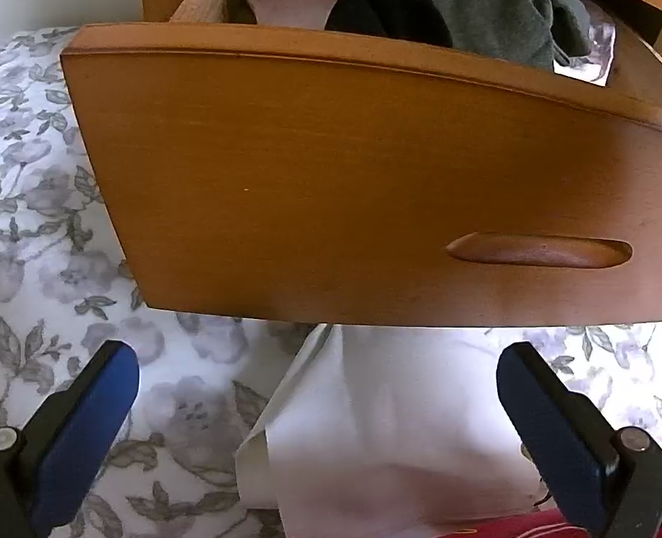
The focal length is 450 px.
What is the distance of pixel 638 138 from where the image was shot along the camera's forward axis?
0.124 meters

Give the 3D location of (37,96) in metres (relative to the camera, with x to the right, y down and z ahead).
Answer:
(-0.403, -0.226, 0.475)

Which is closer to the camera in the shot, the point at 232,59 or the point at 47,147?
the point at 232,59

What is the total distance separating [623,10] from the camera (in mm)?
307

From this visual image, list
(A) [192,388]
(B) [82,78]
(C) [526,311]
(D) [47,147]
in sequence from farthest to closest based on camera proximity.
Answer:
(D) [47,147] > (A) [192,388] > (C) [526,311] > (B) [82,78]

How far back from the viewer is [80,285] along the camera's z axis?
346 millimetres

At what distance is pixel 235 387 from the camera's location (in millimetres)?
323

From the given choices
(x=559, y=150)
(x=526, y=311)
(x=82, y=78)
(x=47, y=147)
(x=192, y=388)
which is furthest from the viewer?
(x=47, y=147)

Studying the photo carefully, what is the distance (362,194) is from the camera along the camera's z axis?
0.149 m

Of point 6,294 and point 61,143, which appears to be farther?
point 61,143

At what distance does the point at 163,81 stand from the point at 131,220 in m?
0.068

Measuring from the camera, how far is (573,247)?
178mm

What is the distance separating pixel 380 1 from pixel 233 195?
0.149m

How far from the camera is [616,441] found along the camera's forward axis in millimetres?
67

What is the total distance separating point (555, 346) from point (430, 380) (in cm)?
18.7

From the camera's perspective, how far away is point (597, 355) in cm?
37.6

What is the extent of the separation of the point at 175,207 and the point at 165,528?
0.773ft

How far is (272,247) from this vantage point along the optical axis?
17.4 cm

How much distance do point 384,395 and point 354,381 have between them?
0.021 m

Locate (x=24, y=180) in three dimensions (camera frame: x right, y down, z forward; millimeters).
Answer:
(-338, -89, 396)

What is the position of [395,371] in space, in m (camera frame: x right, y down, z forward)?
(0.040, 0.064, 0.270)

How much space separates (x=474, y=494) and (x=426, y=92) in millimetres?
248

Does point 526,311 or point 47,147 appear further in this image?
point 47,147
